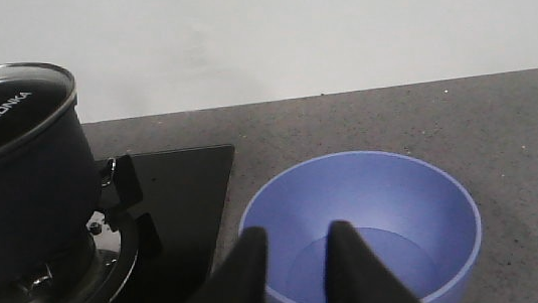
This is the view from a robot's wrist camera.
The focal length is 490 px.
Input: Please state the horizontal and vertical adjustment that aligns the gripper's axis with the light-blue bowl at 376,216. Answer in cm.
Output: right by 6 centimetres; down by 13 centimetres
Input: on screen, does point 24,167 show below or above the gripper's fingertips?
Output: above
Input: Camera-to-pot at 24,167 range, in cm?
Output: 29 centimetres
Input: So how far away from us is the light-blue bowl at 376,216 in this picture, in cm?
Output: 38 centimetres
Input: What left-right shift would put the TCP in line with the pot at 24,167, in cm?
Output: left by 16 centimetres
